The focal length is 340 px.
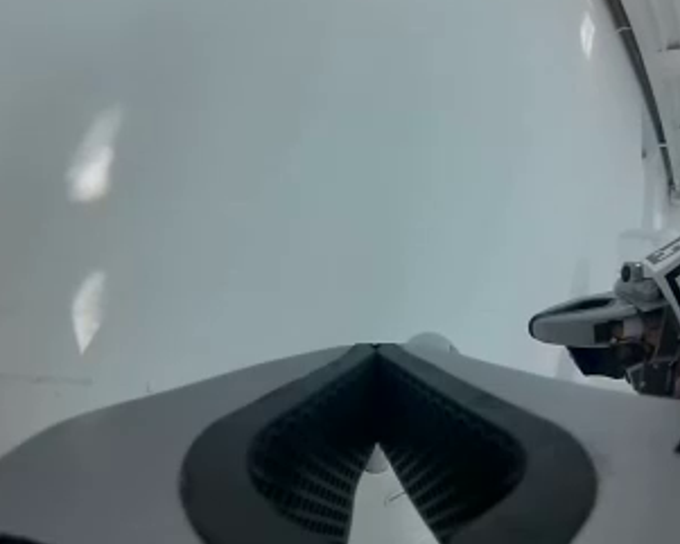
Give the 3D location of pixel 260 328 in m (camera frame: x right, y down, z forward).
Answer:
(-0.107, 0.078, 0.472)

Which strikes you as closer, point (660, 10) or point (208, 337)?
point (208, 337)

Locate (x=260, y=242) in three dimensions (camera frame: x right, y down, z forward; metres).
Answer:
(-0.104, -0.036, 0.443)

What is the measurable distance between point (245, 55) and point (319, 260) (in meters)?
0.302

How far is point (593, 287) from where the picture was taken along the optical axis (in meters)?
1.454

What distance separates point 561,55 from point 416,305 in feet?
3.547

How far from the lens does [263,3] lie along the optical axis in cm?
35.2

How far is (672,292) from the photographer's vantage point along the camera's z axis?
23.3 cm

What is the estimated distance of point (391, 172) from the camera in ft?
1.791

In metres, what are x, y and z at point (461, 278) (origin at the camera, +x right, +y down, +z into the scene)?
(0.266, 0.022, 0.726)

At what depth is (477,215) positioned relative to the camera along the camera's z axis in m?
0.718

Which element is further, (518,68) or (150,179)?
(518,68)

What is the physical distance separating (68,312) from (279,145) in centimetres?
32.0

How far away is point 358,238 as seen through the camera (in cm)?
53.4

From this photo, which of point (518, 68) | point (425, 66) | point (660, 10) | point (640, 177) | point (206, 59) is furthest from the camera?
point (640, 177)

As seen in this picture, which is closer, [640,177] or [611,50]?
[611,50]

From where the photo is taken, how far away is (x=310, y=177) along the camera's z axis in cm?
46.1

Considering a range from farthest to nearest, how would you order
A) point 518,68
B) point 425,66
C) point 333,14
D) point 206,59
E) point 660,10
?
1. point 660,10
2. point 518,68
3. point 425,66
4. point 333,14
5. point 206,59

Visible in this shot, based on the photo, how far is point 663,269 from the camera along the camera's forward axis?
23.8 centimetres

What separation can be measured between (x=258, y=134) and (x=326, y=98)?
4.74 inches

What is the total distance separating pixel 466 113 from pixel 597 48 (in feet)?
4.564

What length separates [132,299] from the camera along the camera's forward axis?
14.53 inches

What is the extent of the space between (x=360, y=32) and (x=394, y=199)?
0.286 metres
